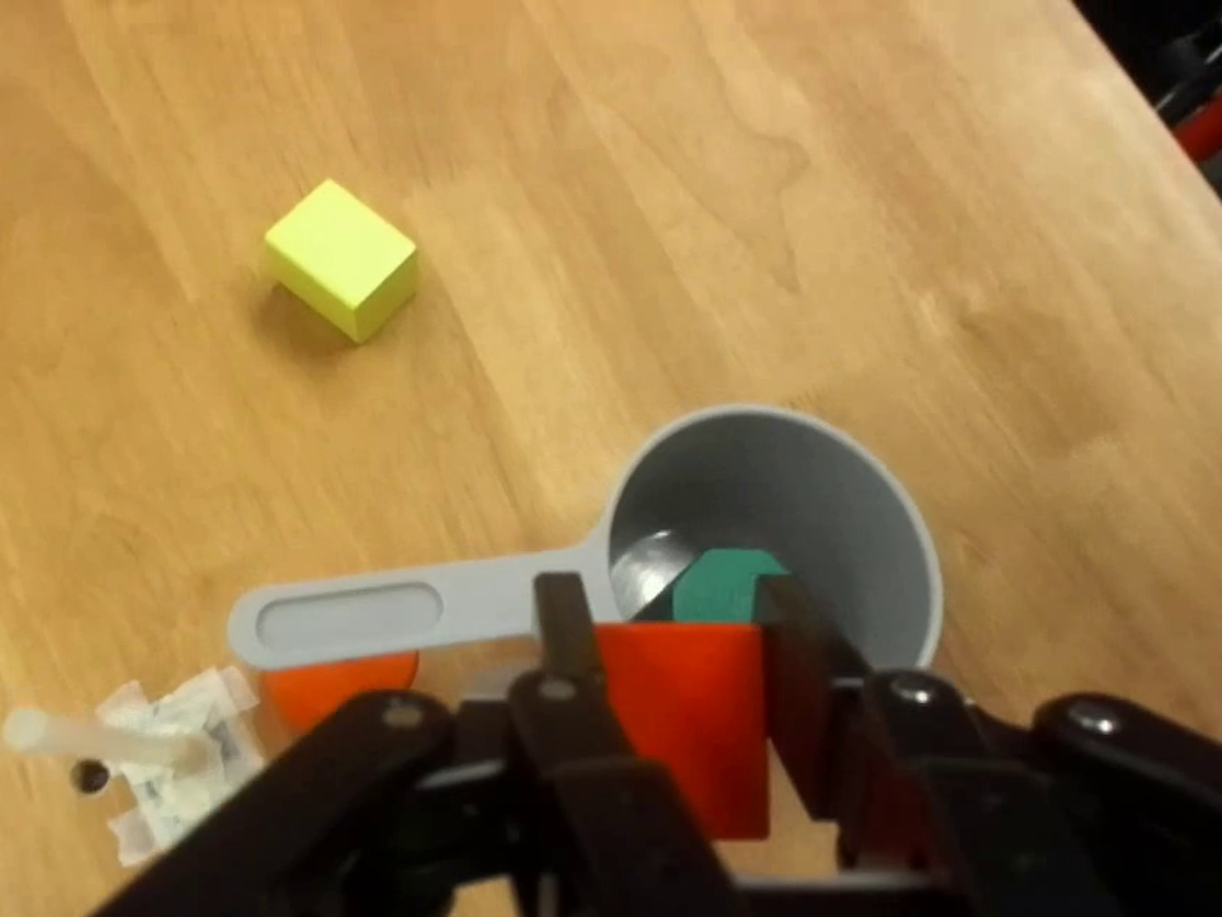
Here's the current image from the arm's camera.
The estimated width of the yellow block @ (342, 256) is 0.041 meters.
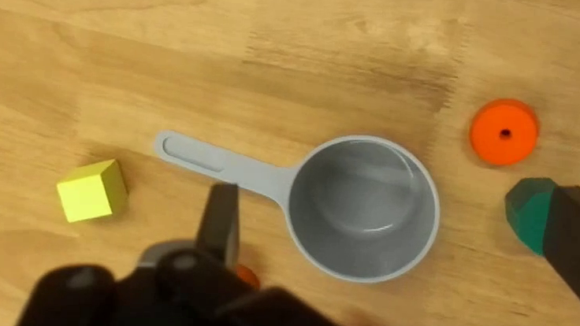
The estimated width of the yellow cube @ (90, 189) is 0.042 meters.
